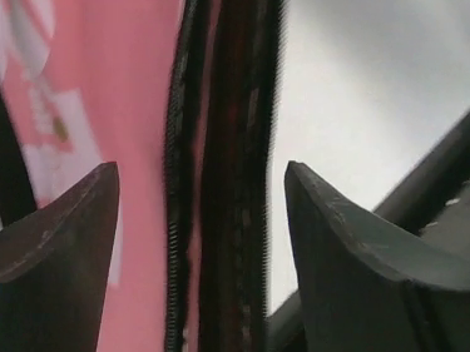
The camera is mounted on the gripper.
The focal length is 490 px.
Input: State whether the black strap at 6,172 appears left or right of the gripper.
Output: left
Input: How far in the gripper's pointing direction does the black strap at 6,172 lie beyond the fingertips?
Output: 6.5 centimeters
